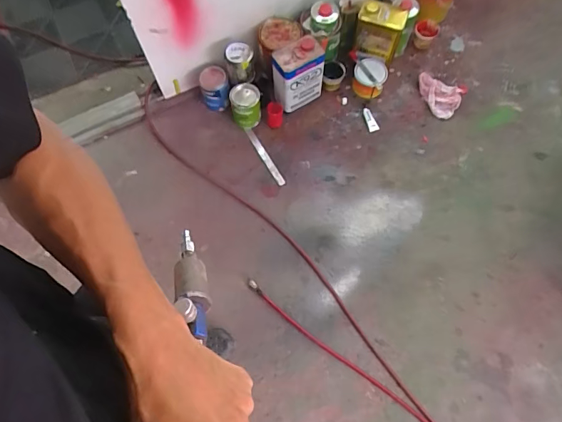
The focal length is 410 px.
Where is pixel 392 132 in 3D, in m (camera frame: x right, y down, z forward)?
(0.443, -0.313, 1.646)

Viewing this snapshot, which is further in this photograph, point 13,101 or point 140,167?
point 140,167

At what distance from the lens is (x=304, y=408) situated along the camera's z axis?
4.115ft

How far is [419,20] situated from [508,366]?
53.96 inches

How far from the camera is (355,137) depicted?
1658mm

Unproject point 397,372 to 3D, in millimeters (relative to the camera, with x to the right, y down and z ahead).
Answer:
(363, 502, 1288)

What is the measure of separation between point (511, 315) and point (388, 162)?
0.653 meters

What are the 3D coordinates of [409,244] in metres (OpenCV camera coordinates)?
(0.439, 0.115, 1.411)

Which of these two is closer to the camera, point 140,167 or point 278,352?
point 278,352

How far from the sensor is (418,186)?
4.941 ft

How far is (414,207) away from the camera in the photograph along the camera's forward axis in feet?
4.897

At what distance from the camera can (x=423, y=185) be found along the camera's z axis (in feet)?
4.940

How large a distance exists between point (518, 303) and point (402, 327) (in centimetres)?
40.5

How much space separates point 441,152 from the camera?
1.583 m

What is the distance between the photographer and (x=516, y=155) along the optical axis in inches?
61.86

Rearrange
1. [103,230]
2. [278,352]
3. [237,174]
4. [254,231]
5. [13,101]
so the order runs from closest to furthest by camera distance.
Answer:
1. [13,101]
2. [103,230]
3. [278,352]
4. [254,231]
5. [237,174]

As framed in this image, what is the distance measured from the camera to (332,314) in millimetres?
1358

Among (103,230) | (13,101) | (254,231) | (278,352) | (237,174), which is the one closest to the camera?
(13,101)

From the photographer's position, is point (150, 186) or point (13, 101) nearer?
point (13, 101)

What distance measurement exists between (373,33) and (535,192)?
2.811 ft

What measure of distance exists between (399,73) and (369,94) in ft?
0.804

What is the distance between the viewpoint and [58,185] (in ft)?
1.079

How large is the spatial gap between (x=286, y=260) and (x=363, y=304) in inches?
11.66
